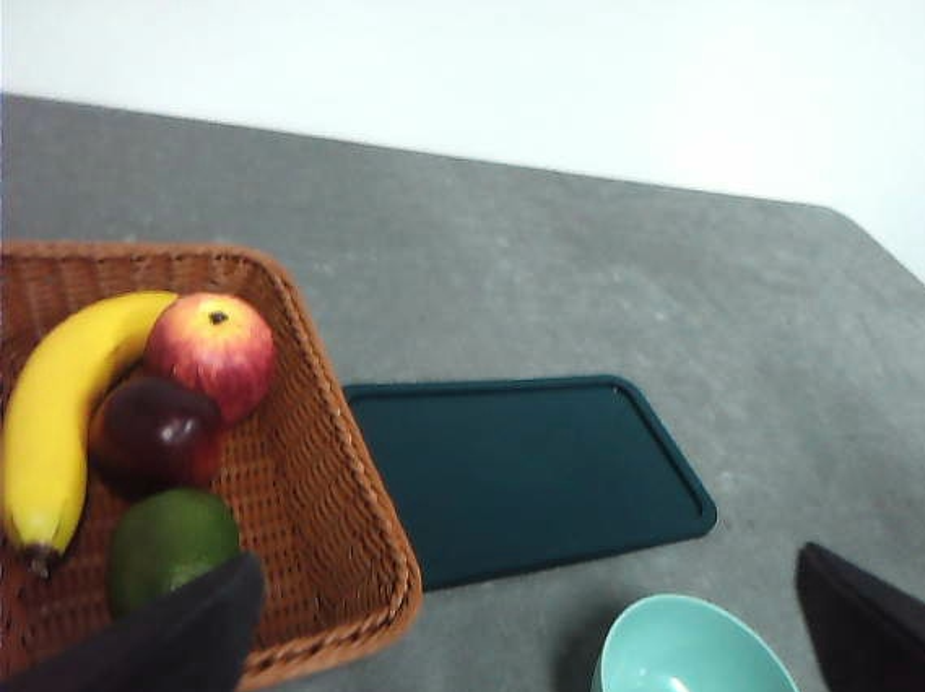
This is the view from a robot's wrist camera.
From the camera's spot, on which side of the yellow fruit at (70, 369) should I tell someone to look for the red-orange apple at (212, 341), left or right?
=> right
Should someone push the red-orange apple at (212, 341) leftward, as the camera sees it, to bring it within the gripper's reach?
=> no
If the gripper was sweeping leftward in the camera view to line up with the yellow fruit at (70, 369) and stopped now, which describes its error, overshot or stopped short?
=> stopped short
